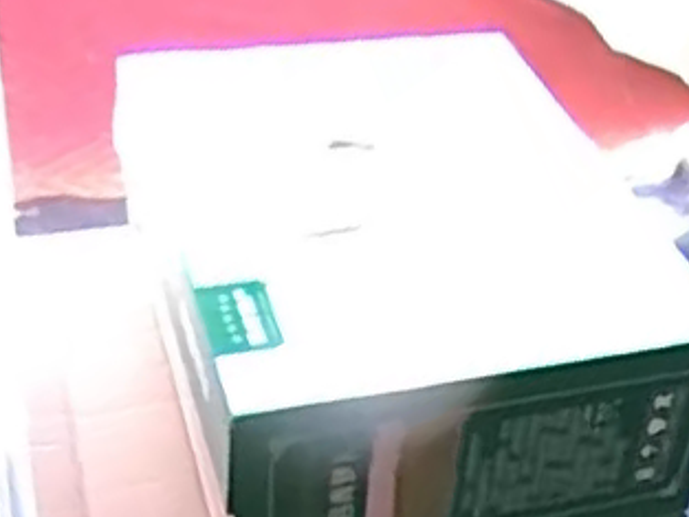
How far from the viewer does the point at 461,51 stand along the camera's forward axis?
2.921ft

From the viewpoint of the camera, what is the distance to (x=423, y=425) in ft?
1.990

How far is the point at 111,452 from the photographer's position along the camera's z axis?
738mm

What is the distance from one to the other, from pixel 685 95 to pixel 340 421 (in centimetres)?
138.6

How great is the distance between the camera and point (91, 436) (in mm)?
747

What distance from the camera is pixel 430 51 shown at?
87.9 centimetres

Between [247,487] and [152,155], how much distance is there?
35.5 centimetres

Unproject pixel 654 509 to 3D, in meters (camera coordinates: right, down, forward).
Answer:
(0.183, 0.148, 0.709)

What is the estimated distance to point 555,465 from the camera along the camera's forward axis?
25.91 inches

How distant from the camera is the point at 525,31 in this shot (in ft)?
6.363

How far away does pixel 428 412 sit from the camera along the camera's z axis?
1.975 ft

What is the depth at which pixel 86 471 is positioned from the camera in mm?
735

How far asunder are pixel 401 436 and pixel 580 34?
58.37 inches

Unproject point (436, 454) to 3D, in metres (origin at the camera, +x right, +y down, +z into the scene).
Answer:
(0.047, 0.100, 0.623)

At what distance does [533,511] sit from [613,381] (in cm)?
9.7

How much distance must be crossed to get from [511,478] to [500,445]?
0.029m

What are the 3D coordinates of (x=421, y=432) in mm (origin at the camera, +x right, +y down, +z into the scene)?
(39, 87, 609)
